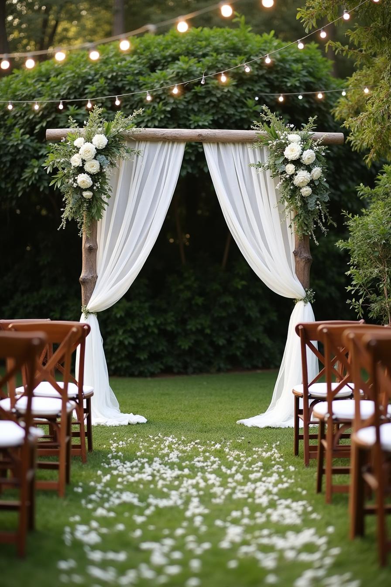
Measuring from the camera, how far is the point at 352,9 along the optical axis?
588 centimetres

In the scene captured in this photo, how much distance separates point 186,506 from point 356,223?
3.39 meters

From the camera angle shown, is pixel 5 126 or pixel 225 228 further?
pixel 225 228

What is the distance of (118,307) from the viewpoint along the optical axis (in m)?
8.77

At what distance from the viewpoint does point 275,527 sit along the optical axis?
9.51ft

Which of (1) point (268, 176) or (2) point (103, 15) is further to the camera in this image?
(2) point (103, 15)

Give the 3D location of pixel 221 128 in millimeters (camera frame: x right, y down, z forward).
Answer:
(333, -2081, 8016)

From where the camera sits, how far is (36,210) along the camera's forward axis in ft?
33.7

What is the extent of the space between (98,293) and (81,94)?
3.49 meters

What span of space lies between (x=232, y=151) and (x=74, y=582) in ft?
14.7

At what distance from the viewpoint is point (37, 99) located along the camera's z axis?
26.8ft

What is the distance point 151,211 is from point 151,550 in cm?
384

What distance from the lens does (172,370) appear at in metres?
9.45

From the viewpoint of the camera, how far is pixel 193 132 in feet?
19.4

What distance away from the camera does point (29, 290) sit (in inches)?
386

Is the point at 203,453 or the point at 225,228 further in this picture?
the point at 225,228

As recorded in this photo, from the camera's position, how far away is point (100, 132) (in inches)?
222

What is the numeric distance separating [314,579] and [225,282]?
23.4ft

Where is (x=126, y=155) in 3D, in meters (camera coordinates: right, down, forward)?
(-0.64, -1.28, 5.90)

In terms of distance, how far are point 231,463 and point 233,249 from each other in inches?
242

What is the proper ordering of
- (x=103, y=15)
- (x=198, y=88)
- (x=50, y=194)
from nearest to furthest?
(x=198, y=88) < (x=50, y=194) < (x=103, y=15)

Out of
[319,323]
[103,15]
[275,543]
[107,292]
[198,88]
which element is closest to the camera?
[275,543]

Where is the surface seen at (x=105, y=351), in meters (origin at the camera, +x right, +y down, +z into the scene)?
(-1.27, 0.82, 8.98)
